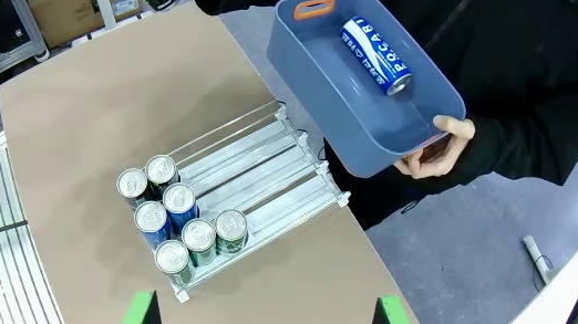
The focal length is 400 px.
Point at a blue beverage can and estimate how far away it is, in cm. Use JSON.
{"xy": [179, 201], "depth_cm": 61.6}
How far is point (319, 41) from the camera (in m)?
0.64
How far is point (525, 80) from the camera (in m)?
0.51
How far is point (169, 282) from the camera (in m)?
0.70
